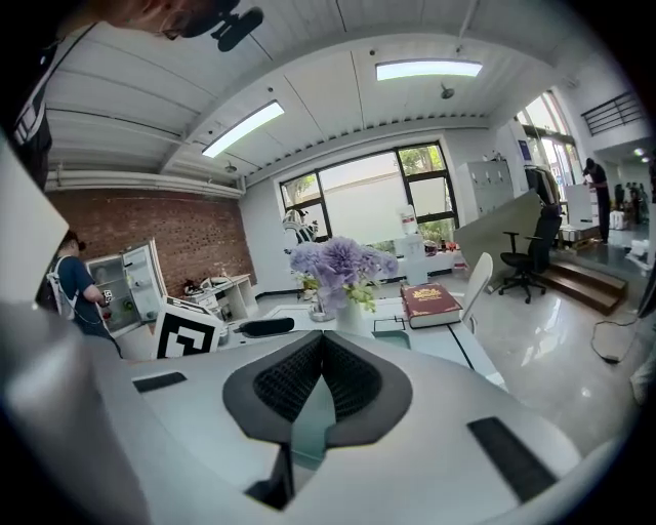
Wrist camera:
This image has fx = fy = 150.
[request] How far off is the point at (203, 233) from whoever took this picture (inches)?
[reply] The camera is 99.5 inches from the point at (203, 233).
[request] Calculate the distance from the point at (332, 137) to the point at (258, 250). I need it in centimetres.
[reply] Close to 289.7 centimetres.
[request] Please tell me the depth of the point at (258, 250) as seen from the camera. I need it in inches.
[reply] Maybe 139.3 inches.
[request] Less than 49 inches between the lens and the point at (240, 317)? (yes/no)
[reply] no
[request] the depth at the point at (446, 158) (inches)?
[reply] About 87.8 inches.
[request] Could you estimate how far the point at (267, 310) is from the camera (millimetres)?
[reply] The depth is 2800 millimetres.
